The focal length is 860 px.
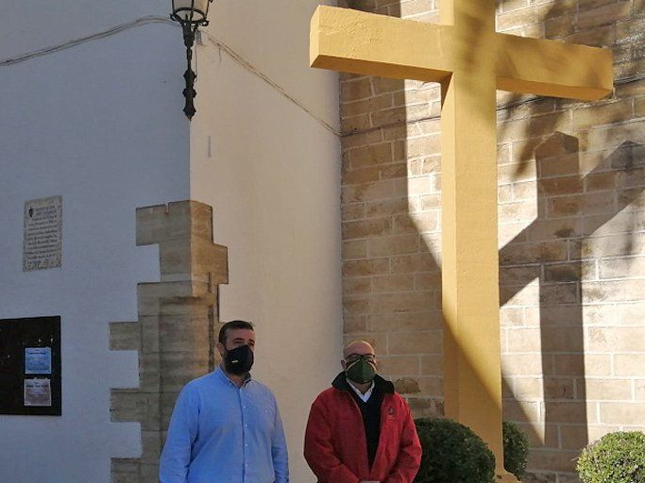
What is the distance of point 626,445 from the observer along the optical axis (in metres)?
5.24

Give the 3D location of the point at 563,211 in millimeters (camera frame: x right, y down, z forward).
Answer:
(1641, -203, 5879)

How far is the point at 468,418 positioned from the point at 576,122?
8.46 ft

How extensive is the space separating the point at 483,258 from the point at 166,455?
1981 mm

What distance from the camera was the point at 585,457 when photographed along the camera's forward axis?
5378 mm

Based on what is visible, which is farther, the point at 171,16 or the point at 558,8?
the point at 558,8

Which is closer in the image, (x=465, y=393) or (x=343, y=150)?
(x=465, y=393)

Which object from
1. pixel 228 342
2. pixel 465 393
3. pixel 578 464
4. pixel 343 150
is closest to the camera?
pixel 228 342

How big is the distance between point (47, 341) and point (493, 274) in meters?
2.53

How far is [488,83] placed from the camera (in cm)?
460

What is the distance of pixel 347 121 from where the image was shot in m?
6.74

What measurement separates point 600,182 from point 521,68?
144 cm

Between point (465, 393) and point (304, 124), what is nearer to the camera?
point (465, 393)

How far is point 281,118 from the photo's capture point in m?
5.83

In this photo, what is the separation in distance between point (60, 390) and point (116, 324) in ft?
1.74

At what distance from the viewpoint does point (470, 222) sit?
4378 millimetres

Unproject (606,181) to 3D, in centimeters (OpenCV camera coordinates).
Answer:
(190, -40, 576)

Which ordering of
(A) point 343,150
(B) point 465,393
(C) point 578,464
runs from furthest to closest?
(A) point 343,150
(C) point 578,464
(B) point 465,393

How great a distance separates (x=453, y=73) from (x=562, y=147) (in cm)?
172

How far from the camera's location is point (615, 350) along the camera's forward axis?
18.4ft

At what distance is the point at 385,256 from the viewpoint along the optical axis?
646 centimetres

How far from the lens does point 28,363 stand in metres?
4.94

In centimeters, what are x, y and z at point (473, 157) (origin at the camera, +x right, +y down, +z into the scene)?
(78, -44, 446)
